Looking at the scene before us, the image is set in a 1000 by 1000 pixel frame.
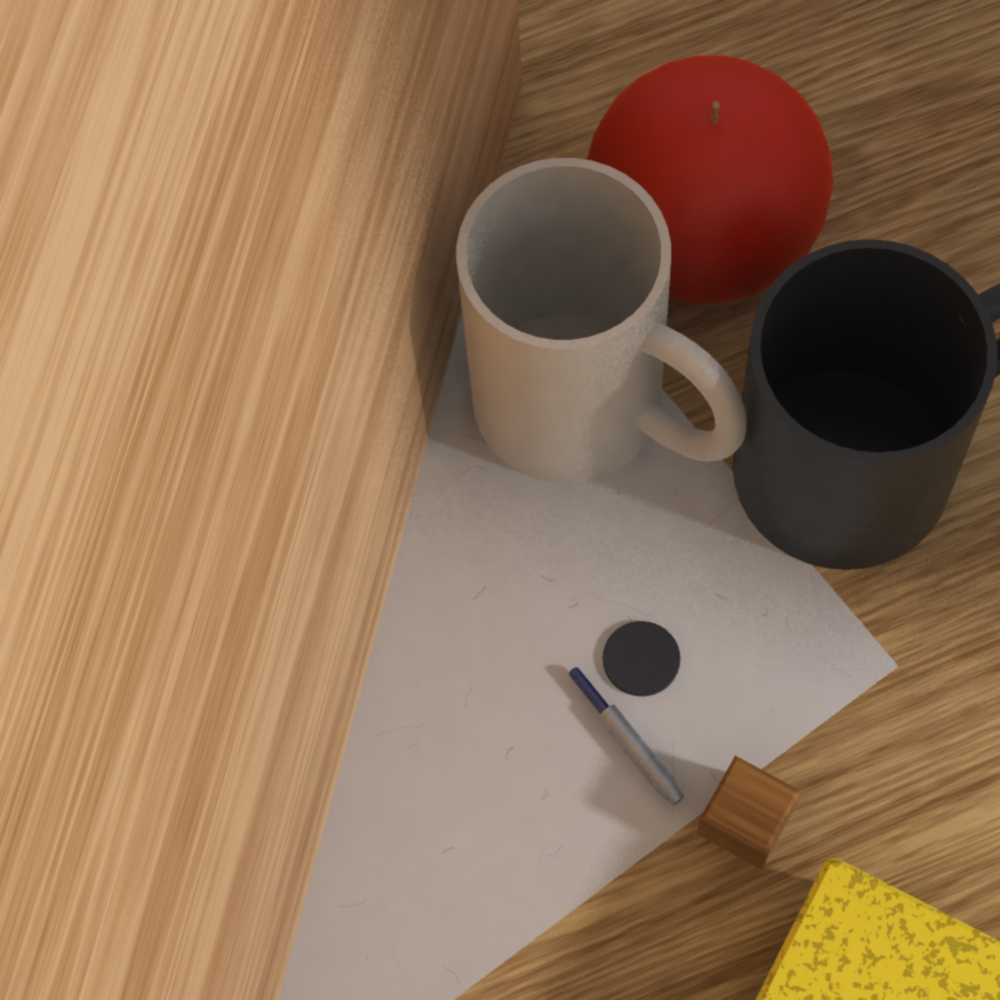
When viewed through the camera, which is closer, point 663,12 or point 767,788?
point 767,788

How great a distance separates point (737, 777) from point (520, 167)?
20.2 cm

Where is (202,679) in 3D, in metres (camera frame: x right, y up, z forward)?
(-0.069, -0.042, 0.539)

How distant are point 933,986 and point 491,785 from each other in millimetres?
156

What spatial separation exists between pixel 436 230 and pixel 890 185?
0.625 feet

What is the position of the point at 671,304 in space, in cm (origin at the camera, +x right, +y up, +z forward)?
(6.0, 6.9, 81.6)

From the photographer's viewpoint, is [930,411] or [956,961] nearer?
[956,961]

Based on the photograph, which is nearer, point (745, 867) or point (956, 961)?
point (956, 961)

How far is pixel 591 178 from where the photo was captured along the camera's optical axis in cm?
72.0

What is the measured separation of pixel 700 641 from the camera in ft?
2.53

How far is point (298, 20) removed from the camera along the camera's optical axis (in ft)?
1.65

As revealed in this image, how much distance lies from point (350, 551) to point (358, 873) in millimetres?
116

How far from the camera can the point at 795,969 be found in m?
0.69

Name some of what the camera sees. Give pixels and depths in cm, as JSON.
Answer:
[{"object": "plug", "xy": [630, 741], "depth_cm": 75.1}, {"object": "mug", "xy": [572, 284], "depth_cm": 79.0}]

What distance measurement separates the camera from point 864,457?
0.69m

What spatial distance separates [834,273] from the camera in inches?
28.69

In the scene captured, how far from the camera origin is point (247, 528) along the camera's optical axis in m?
0.55

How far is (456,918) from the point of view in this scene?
73.9 cm
